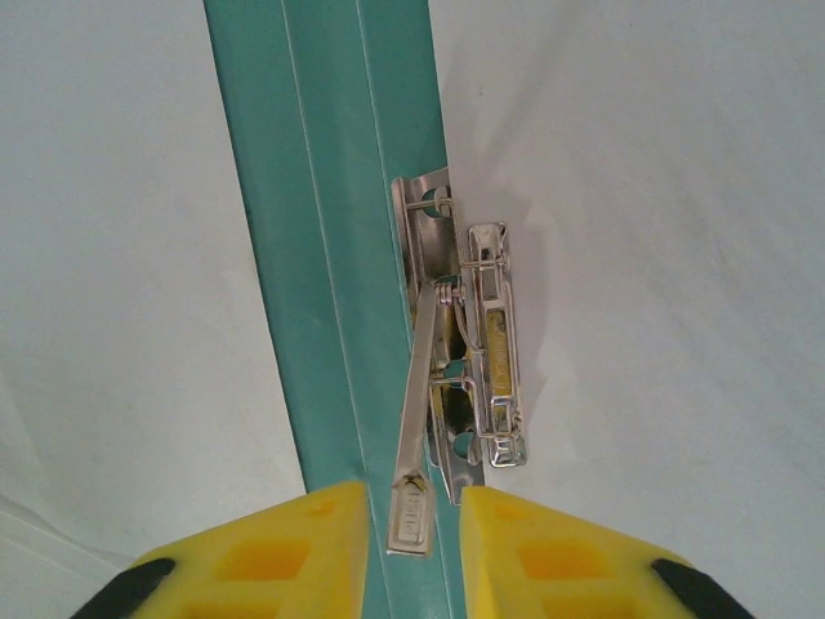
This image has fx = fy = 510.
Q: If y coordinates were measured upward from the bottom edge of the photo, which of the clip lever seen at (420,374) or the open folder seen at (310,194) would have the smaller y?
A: the clip lever
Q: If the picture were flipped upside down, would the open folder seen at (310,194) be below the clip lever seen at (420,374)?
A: yes
